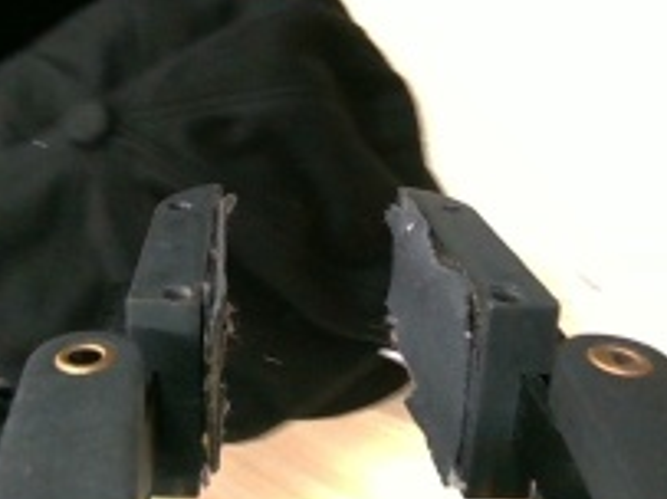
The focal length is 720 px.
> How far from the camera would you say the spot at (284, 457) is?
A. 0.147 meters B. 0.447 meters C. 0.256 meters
B. 0.447 meters
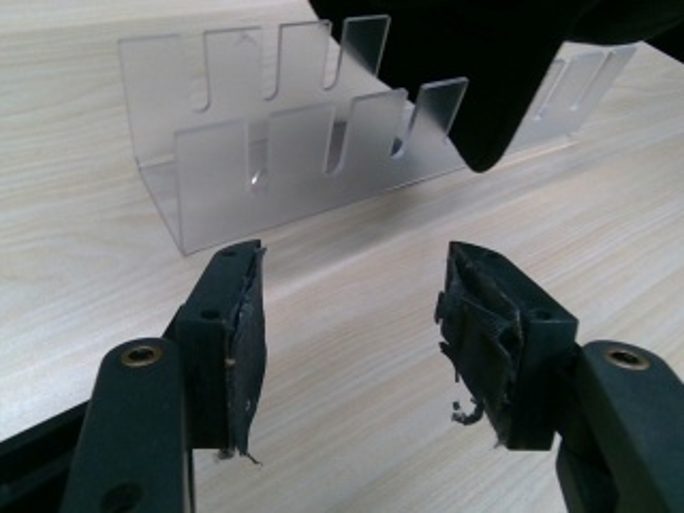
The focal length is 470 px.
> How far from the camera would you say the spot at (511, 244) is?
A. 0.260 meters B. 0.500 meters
A. 0.260 meters
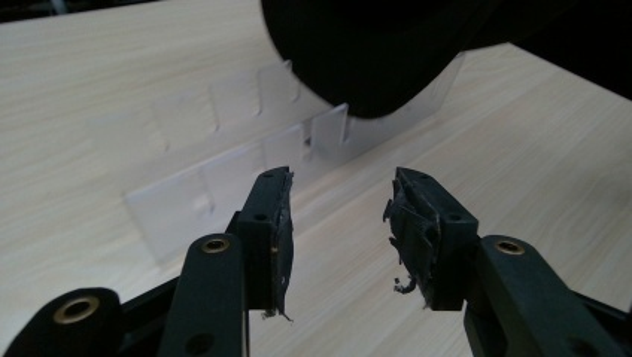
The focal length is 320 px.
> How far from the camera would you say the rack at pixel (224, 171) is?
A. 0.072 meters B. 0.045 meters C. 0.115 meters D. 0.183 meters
D. 0.183 meters
